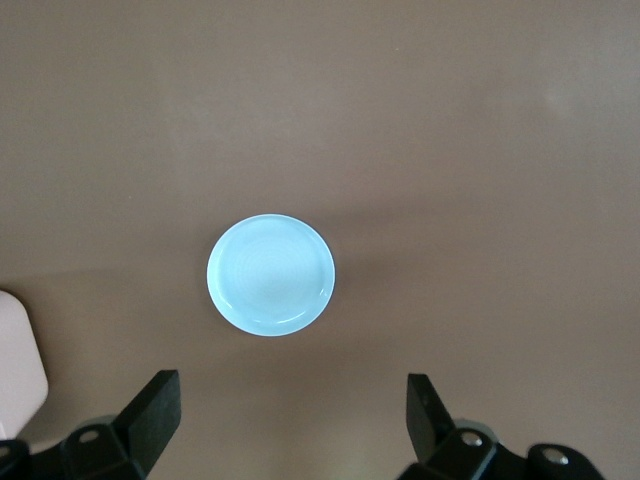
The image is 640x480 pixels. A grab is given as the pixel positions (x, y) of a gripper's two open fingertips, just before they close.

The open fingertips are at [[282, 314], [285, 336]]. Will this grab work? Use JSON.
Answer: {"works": true}

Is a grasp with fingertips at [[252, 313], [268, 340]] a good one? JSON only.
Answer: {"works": false, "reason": "off_balance"}

